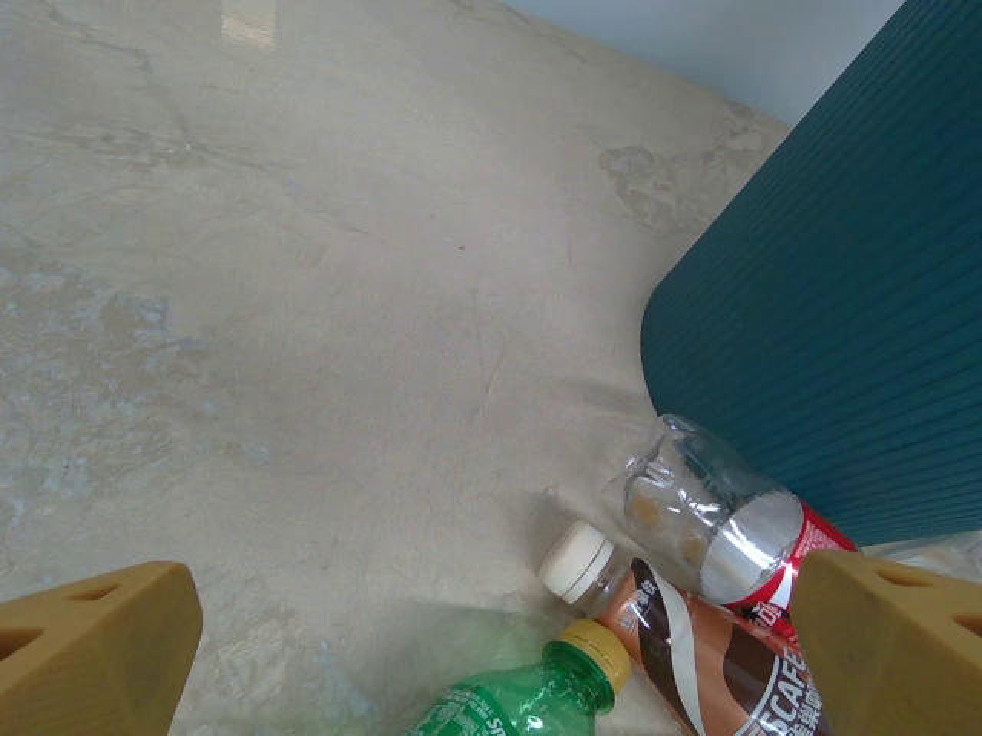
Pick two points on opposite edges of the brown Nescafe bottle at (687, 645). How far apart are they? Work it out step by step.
Physical size ≈ 4.0 cm
Opposite edges: (659, 693), (711, 606)
Apparent size = √((711 − 659)² + (693 − 606)²) = 101 px
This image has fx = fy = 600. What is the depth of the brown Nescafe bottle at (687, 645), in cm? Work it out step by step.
Distance = focal length × physical size ÷ apparent size = 600 × 4.0 ÷ 101 = 23.8 cm
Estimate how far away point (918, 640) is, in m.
0.066
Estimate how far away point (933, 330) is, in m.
0.200
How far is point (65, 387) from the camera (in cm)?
23.2
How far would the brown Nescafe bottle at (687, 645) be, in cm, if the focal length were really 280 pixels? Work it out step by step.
Distance = focal length × physical size ÷ apparent size = 280 × 4.0 ÷ 101 = 11.1 cm
